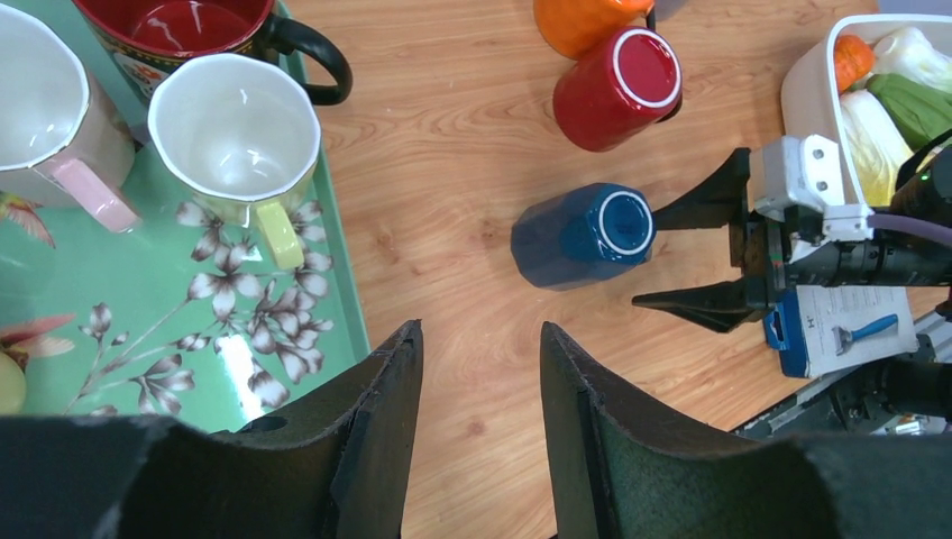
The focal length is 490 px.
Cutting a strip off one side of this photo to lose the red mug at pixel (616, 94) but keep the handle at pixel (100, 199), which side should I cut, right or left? Right.
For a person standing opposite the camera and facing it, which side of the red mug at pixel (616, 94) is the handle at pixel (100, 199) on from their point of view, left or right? Right.
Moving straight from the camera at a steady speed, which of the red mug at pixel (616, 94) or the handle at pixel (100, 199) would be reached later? The red mug.
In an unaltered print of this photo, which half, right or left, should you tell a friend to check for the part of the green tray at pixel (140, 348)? Left.
